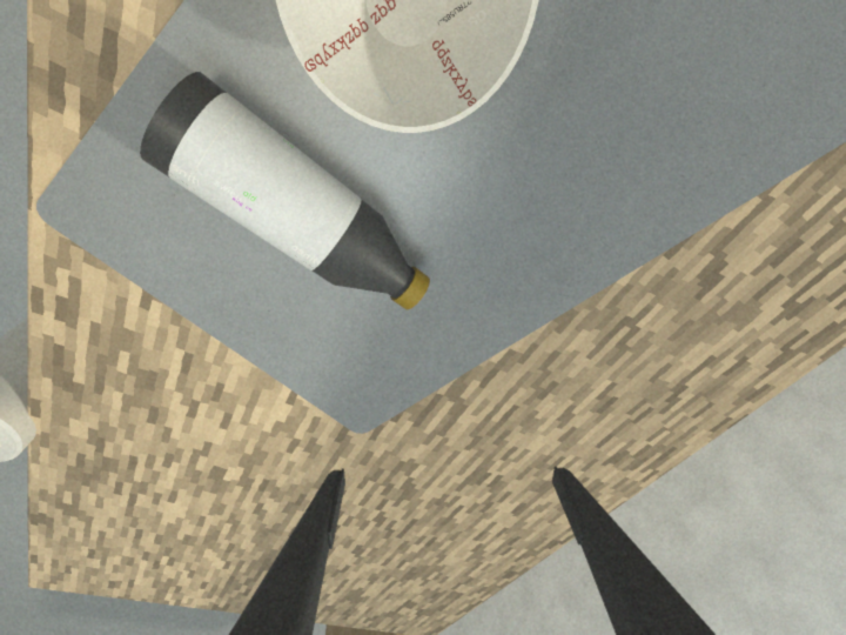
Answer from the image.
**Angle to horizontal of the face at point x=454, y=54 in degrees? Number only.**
51

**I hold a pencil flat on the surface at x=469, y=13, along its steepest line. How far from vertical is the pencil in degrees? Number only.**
39

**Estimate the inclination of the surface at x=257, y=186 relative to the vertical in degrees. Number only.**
74

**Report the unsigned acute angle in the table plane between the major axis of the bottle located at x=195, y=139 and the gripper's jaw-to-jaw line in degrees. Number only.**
41

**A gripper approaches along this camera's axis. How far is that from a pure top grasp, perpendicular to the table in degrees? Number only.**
35

